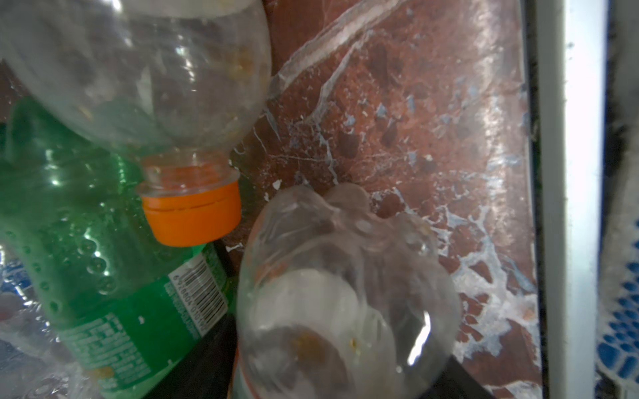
To head to the green bottle at (134, 297), should the orange cap at (189, 220) move down or up in the image? Answer: Down
Is the orange cap at (189, 220) too wide to go between the gripper's fingers at their full opening of 3.1 centimetres? Reply YES or NO. Answer: NO
For horizontal centring in the photo, must the orange cap at (189, 220) travel left or right? Answer: Right
